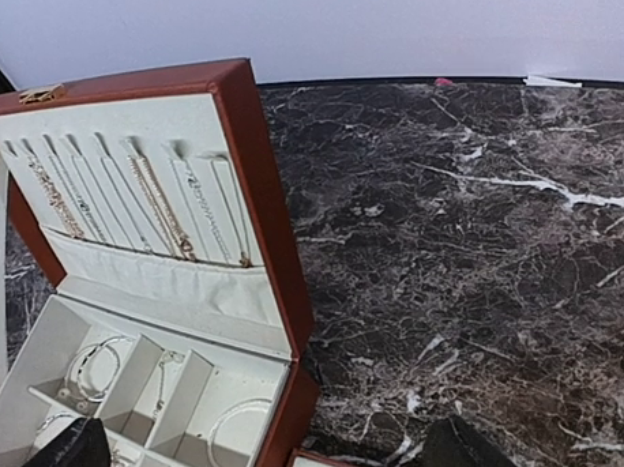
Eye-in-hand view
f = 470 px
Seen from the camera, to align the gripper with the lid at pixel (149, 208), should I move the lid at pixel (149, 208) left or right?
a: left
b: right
b
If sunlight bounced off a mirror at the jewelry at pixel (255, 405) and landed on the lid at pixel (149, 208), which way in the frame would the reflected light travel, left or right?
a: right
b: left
b
